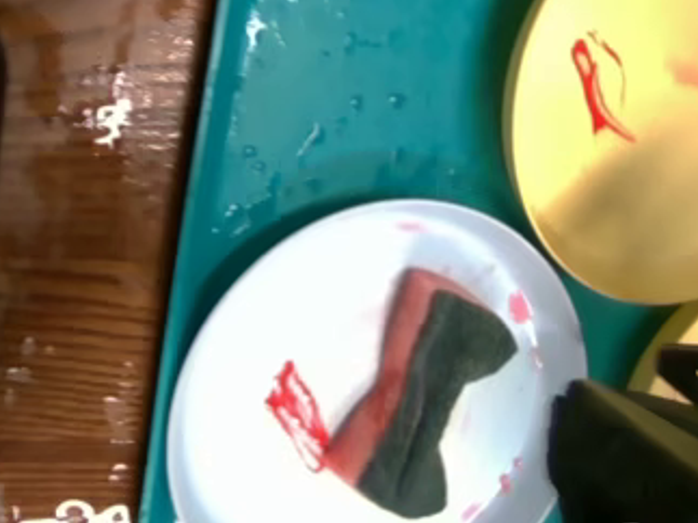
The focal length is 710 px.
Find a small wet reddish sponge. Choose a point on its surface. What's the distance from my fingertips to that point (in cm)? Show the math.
Where the fingertips would meet: at (241, 410), depth ≈ 9.5 cm
Small wet reddish sponge: at (450, 342), depth ≈ 28.0 cm
Ahead = object depth - fingertip depth = 28.0 - 9.5 = 18.5 cm
Right of the fingertips ≈ 8.1 cm
Down from the fingertips ≈ 3.8 cm
Straight-line distance = √(ahead² + right² + down²) = √(18.5² + 8.1² + 3.8²) = 20.5 cm
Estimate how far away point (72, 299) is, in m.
0.270
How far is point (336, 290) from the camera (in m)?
0.294
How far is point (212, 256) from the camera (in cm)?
27.9
